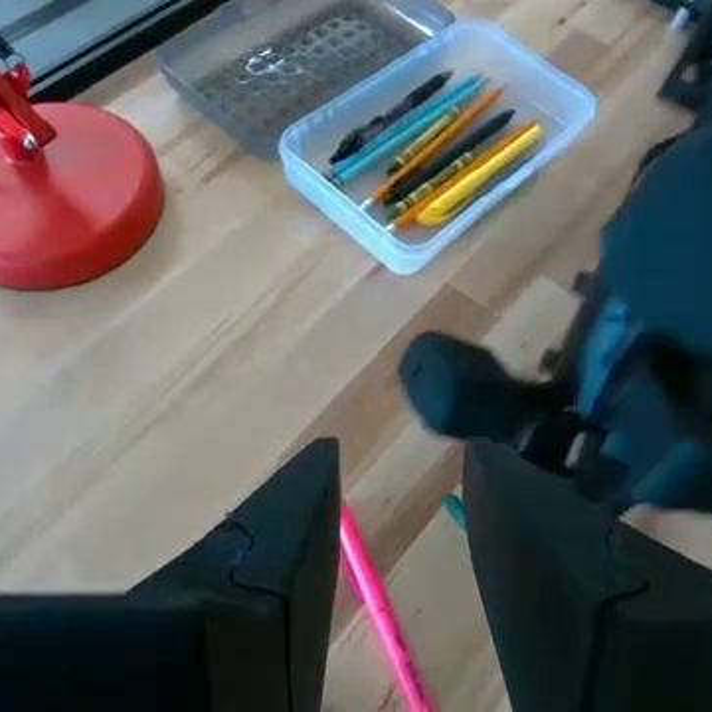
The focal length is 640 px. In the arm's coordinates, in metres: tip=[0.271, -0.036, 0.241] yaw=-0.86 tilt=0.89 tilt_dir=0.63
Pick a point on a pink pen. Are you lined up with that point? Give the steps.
Pink pen: at (378, 606)
Spot straight below the gripper: (323, 650)
Gap right in the picture ≈ 0.028 m
Gap up in the picture ≈ 0.020 m
Picture right, in the arm's axes = (cos(yaw), sin(yaw)) = (cos(-0.86), sin(-0.86)) = (0.652, -0.758)
Picture up, in the arm's axes = (-sin(yaw), cos(yaw)) = (0.758, 0.652)
Move = gap right × picture right + gap up × picture up = 0.028 × (0.652, -0.758) + 0.020 × (0.758, 0.652) = (0.033, -0.008) m
Goal = tip + move = (0.271, -0.036) + (0.033, -0.008) = (0.304, -0.044) m
Distance to move = √(0.033² + (-0.008)²) = 0.034 m
Lined up (within 0.02 m)? 0.034 ≥ 0.02, so no
